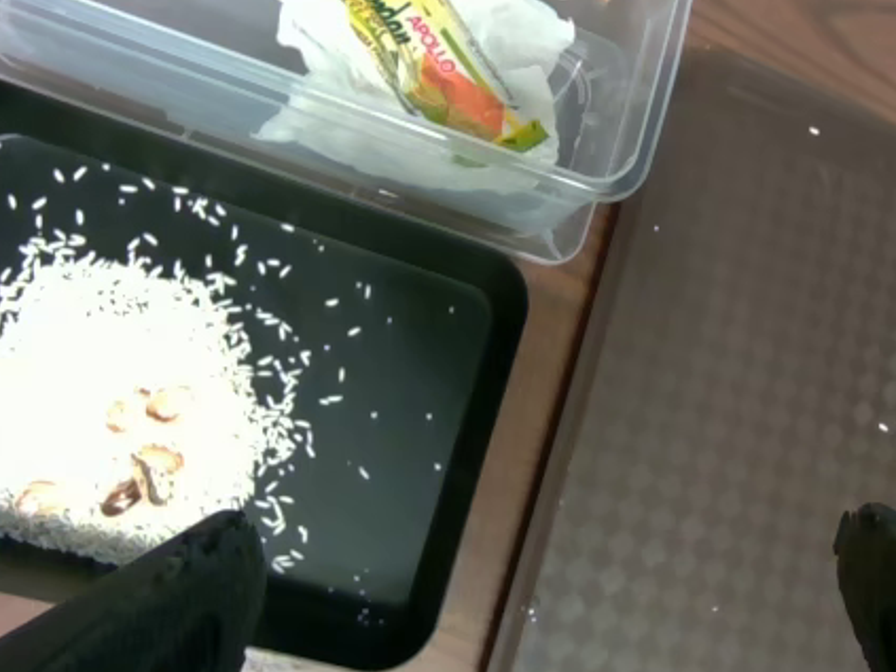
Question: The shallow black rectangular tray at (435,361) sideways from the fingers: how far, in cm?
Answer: left: 5.5 centimeters

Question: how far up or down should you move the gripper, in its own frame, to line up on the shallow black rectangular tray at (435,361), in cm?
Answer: down: 10.7 centimeters

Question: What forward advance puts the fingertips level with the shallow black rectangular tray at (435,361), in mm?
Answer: 224 millimeters

